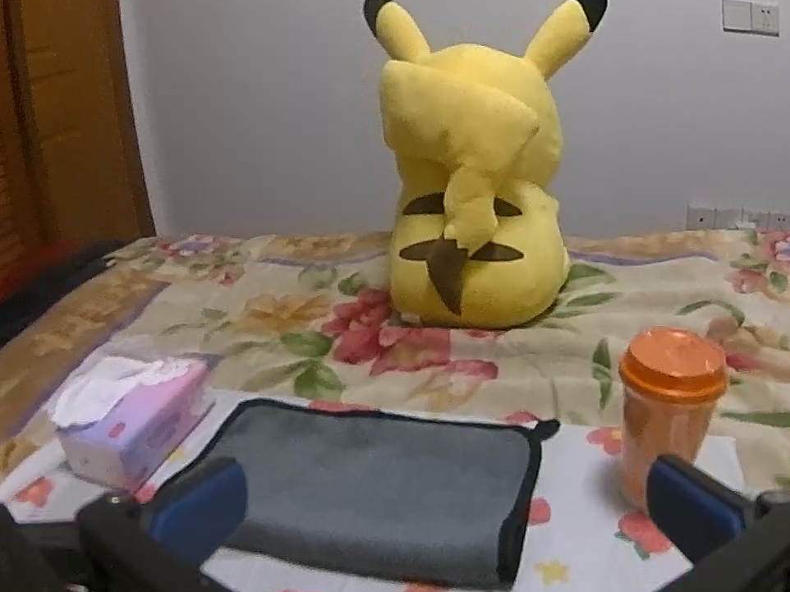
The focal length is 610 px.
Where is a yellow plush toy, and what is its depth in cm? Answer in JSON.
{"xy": [471, 126], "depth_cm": 66.3}
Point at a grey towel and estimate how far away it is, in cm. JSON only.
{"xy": [394, 497], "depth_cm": 46.5}
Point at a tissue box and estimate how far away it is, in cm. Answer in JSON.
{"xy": [116, 452], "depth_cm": 46.5}
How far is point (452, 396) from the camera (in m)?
0.65
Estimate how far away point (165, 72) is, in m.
1.75
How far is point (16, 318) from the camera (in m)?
0.78
